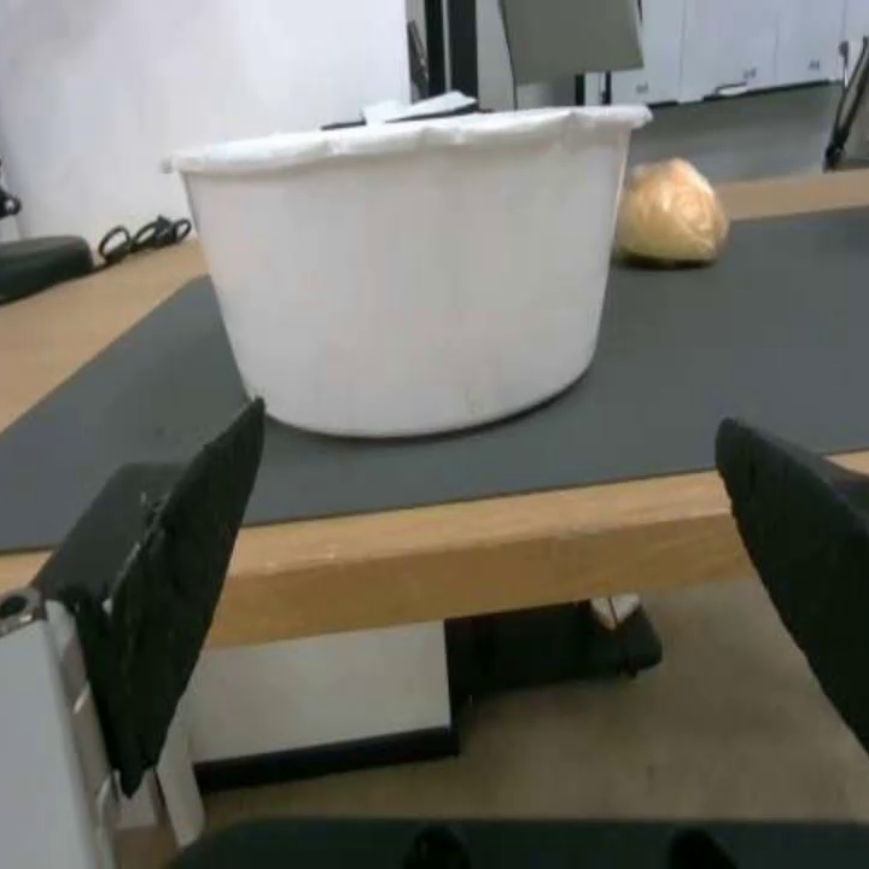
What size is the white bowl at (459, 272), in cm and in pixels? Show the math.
Actual size ≈ 17.5 cm
Endpoints: (218, 298), (608, 257)
Size in the image = √((608 − 218)² + (298 − 257)²) = 392 px
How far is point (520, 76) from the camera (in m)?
1.974
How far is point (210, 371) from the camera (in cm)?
34.3
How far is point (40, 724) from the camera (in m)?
0.063
